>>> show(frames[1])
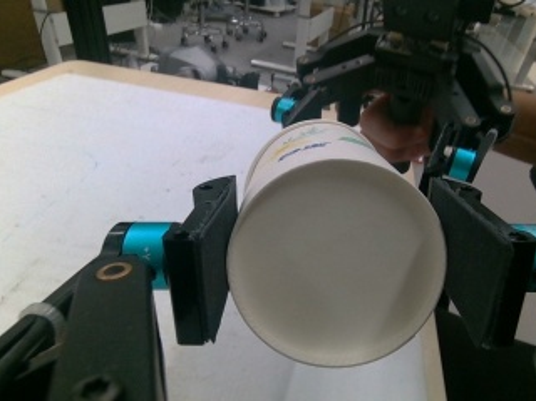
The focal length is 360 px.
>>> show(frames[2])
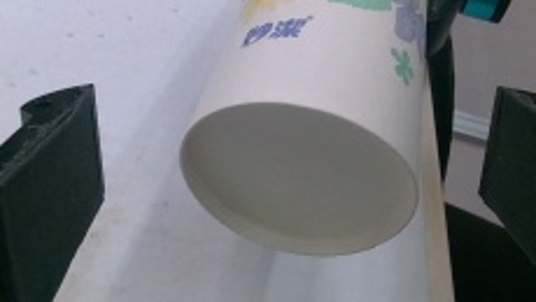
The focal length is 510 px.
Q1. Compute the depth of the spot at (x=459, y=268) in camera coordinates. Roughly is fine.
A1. It's 351 mm away.

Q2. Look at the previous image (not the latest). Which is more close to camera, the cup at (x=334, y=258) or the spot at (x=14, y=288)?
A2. The cup at (x=334, y=258) is the nearer one.

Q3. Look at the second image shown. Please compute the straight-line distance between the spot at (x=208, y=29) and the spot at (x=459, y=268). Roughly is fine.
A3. It's about 235 mm.

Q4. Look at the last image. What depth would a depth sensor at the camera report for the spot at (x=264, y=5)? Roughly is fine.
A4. Its depth is about 121 mm.

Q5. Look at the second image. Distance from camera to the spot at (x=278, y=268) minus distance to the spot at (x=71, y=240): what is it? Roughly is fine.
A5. Roughly 133 mm.

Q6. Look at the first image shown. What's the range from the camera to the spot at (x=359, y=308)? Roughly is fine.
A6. Somewhere near 87 mm.

